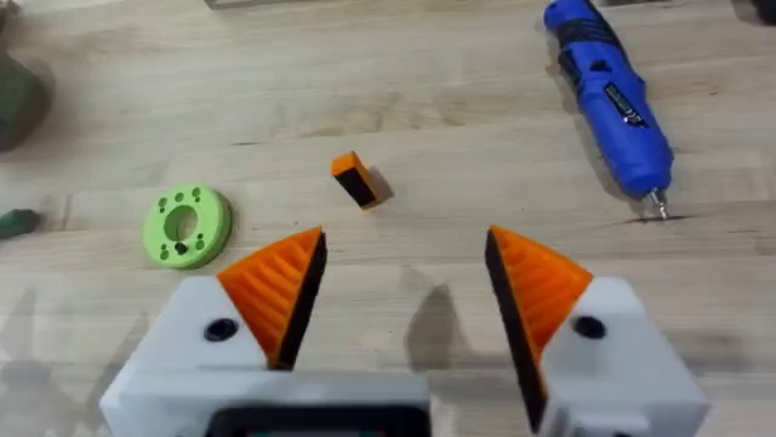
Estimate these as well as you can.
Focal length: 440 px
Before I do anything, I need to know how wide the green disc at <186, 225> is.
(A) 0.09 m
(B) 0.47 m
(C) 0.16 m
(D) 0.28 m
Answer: (A)
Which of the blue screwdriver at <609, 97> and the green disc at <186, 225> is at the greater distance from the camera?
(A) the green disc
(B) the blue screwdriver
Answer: (A)
